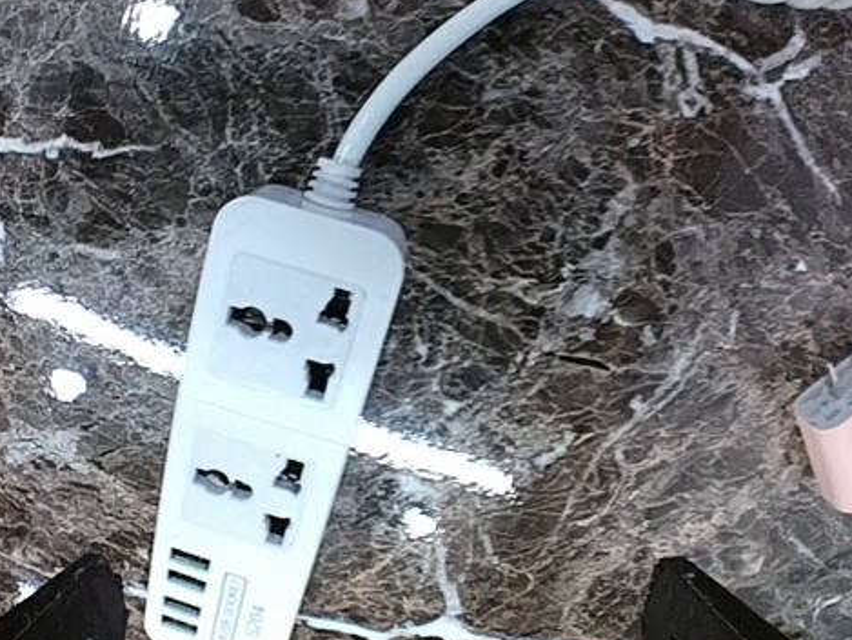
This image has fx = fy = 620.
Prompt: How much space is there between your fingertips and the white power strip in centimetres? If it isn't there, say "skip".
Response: Roughly 7.4 cm.

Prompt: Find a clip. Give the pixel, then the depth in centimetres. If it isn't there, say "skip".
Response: skip

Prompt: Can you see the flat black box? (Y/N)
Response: N

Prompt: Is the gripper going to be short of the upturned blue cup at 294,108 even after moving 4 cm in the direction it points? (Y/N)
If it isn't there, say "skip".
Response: skip

